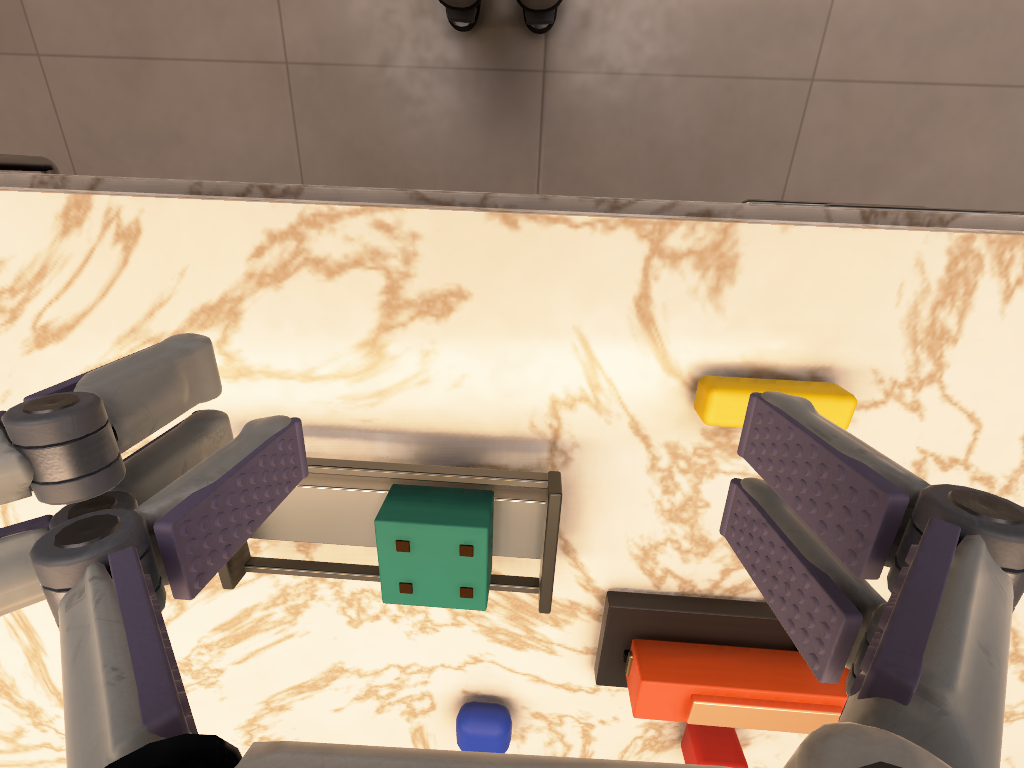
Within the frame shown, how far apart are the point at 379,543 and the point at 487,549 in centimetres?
7.7

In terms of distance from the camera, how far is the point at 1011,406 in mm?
331

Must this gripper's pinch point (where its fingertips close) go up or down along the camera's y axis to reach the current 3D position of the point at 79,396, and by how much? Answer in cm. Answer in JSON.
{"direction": "up", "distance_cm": 1.7}

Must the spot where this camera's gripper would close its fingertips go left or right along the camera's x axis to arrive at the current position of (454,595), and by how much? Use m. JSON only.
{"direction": "left", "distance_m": 0.044}

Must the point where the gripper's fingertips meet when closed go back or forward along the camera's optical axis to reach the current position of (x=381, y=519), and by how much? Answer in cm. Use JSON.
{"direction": "forward", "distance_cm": 18.7}

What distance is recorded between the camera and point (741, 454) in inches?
4.83

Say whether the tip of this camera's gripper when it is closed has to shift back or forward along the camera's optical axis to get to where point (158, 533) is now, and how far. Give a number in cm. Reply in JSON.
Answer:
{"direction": "back", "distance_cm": 4.6}

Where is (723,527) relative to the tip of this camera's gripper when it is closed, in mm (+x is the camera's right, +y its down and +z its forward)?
(59, 21, 2)

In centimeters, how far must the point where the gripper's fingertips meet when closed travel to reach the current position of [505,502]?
24.1

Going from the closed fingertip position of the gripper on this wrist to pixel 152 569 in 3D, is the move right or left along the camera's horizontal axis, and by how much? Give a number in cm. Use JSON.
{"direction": "left", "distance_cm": 6.8}

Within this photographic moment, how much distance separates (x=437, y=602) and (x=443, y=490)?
8.3 cm

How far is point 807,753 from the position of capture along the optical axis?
37 mm

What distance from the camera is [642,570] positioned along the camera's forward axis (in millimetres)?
412

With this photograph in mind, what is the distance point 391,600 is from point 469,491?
10.0 centimetres

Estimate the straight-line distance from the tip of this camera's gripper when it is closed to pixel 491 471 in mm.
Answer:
219

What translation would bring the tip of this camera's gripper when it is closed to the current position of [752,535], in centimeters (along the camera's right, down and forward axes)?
(6.0, 1.9, -1.2)

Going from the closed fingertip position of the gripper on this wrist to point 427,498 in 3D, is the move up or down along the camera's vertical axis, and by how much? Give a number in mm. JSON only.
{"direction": "down", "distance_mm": 65}

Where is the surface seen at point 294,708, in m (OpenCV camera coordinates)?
(-0.250, 0.372, 0.522)

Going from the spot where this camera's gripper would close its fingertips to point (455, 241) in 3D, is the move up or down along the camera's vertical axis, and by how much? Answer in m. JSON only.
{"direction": "up", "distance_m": 0.116}

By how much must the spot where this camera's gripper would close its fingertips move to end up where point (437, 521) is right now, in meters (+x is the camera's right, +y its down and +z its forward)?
(-0.053, 0.075, 0.187)
